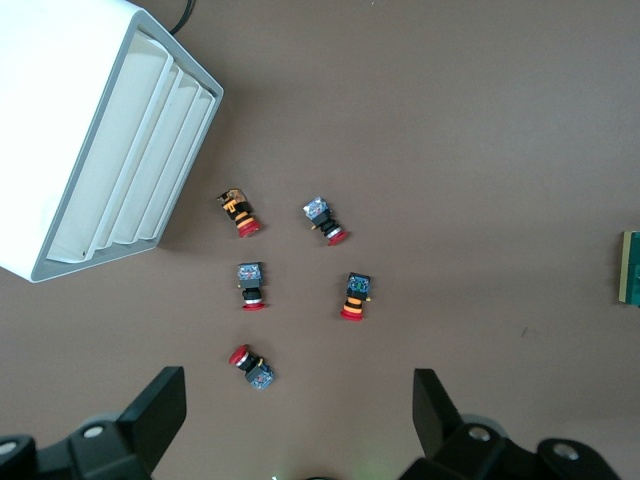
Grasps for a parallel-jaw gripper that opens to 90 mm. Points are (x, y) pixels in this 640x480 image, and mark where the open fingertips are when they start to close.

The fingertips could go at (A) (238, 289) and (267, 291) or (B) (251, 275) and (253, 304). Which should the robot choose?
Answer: A

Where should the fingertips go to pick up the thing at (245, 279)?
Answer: [[236, 285], [268, 284]]

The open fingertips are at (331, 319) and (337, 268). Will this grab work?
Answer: No

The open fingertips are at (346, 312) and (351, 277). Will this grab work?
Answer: No

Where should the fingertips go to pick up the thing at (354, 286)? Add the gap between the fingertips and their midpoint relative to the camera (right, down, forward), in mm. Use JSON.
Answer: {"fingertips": [[339, 291], [371, 299]], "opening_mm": 56, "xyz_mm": [56, 87, 660]}

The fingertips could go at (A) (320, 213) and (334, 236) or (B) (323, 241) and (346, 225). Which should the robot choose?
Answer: B

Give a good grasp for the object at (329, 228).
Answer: [[311, 230], [338, 211]]

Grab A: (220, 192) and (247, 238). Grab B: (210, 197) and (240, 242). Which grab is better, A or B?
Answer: A

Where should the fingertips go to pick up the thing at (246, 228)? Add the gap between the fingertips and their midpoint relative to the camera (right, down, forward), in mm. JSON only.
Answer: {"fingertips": [[228, 220], [254, 204]], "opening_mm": 51, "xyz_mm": [-136, -53, 646]}

